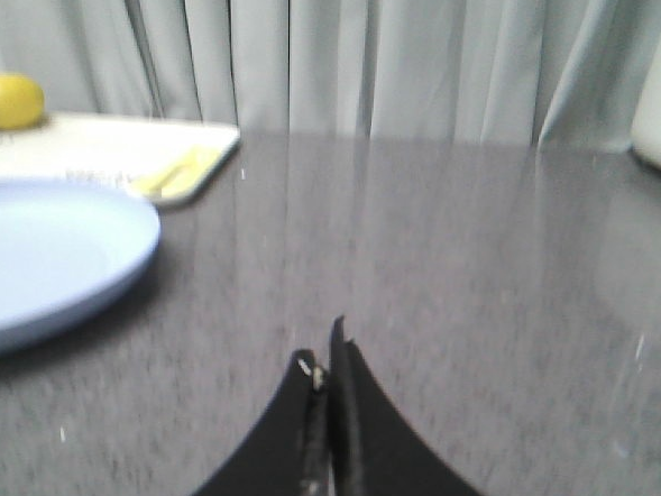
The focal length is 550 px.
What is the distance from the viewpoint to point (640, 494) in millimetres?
229

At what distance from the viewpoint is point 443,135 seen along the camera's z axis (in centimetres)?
76.0

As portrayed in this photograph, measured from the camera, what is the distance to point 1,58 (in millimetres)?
742

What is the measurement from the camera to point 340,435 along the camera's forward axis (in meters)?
0.09

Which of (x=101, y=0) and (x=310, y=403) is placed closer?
(x=310, y=403)

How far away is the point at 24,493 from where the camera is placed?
0.21 meters

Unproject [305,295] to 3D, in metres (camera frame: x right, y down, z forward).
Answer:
(-0.016, 0.031, 0.358)

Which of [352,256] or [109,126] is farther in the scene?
[109,126]

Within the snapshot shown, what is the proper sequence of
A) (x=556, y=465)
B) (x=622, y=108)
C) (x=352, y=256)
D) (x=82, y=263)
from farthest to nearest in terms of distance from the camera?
(x=622, y=108), (x=352, y=256), (x=82, y=263), (x=556, y=465)

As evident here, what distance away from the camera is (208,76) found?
28.95 inches

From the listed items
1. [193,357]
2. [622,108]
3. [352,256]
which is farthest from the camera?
[622,108]

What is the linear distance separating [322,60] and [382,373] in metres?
0.53

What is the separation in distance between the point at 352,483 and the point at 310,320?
0.864 ft

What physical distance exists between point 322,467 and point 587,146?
30.91 inches

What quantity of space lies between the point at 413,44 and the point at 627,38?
274 millimetres

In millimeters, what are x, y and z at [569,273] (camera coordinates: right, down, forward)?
(174, 18, 410)

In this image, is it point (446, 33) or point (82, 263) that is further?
point (446, 33)

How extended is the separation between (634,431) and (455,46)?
0.56m

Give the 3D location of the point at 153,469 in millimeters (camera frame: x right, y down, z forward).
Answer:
(-72, 89, 225)

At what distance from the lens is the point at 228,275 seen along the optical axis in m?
0.38

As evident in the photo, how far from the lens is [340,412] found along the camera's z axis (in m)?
0.09

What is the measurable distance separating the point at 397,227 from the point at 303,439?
39.8 cm

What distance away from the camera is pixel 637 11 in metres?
0.70
